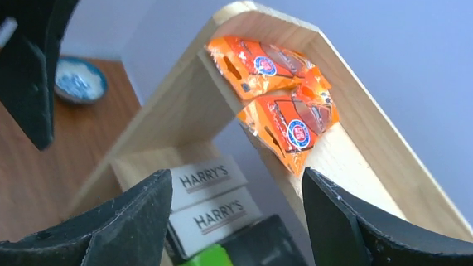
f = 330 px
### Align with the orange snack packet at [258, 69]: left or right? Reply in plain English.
To reach the orange snack packet at [258, 69], the hand has to go right.

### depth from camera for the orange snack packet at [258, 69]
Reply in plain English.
The range from the camera to the orange snack packet at [258, 69] is 31.8cm.

